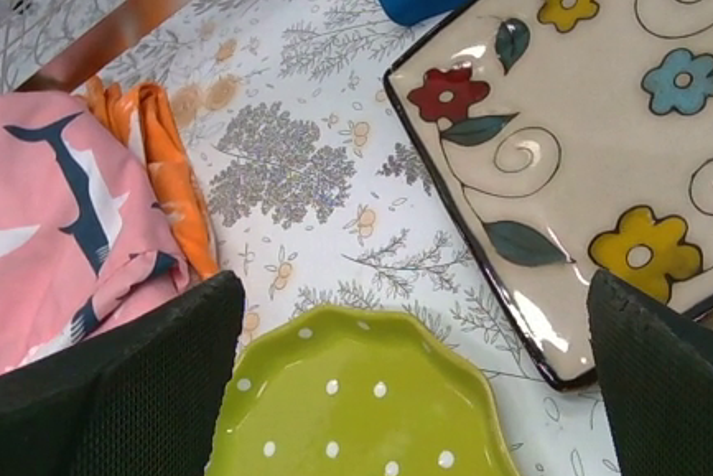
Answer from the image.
- required lateral move for the yellow-green dotted plate @ (361,473): left
- axial distance tip to the yellow-green dotted plate @ (361,473): 0.6 inches
